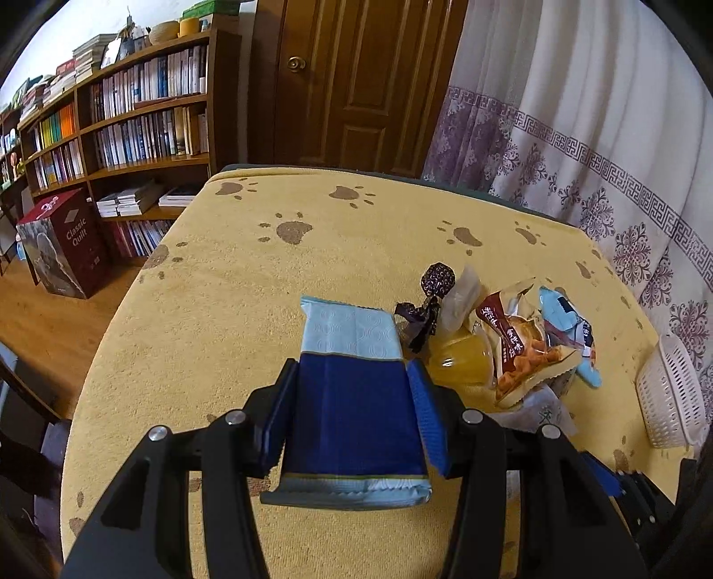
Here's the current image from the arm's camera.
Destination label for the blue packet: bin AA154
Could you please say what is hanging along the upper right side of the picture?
It is a pale curtain with purple floral patterns.
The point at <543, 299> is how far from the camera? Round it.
About 9 inches.
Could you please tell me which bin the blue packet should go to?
Bin AA154
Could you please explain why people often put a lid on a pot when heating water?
A lid keeps heat and steam in, so the water boils sooner and less energy is used.
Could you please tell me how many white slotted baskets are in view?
There is one white slotted basket in view.
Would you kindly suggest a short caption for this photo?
Gripper with a blue packet above a paw-print tablecloth
